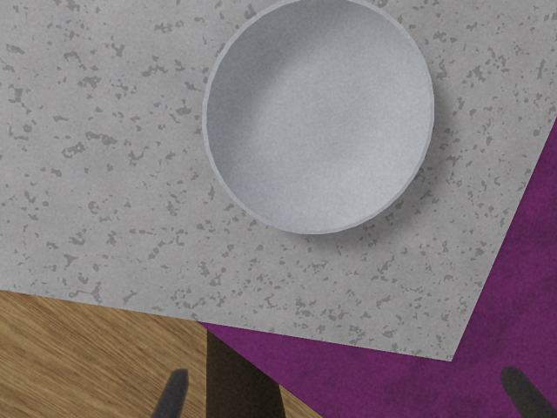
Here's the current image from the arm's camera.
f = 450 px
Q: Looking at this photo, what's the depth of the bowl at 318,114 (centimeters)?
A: 33.5 centimeters
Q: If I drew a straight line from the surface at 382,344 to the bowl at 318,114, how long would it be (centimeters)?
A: 22.0 centimeters
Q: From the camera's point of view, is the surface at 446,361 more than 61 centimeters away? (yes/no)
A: no
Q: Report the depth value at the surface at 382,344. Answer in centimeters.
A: 41.2 centimeters
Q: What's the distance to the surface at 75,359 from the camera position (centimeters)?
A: 105.0 centimeters
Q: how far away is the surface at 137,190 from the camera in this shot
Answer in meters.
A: 0.336 meters
